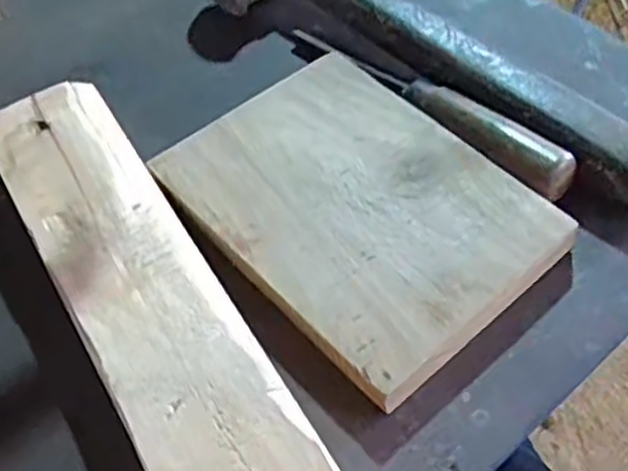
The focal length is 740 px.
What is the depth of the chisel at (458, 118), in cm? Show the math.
Edges: (299, 30), (559, 197)
Actual size ≈ 19.3 cm
Size in pixels = √((559 − 299)² + (197 − 30)²) = 309 px
Distance = focal length × actual size ÷ size in pixels = 740 × 19.3 ÷ 309 = 46.2 cm
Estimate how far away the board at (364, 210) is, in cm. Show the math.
Edges: (256, 95), (487, 325)
Actual size ≈ 18.4 cm
Size in pixels = √((487 − 256)² + (325 − 95)²) = 326 px
Distance = focal length × actual size ÷ size in pixels = 740 × 18.4 ÷ 326 = 41.8 cm
